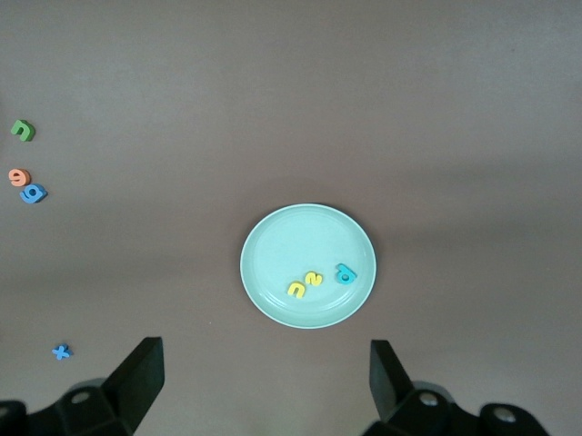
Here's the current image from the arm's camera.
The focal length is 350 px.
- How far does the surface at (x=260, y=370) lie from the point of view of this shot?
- Roughly 23.5 inches from the viewpoint.
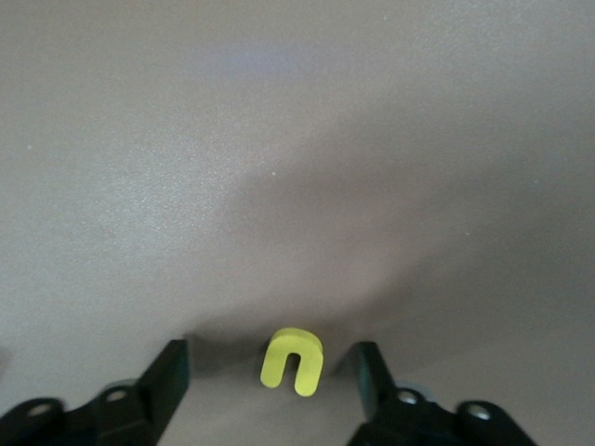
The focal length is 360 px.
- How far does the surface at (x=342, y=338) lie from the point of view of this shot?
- Roughly 6.0 inches from the viewpoint.
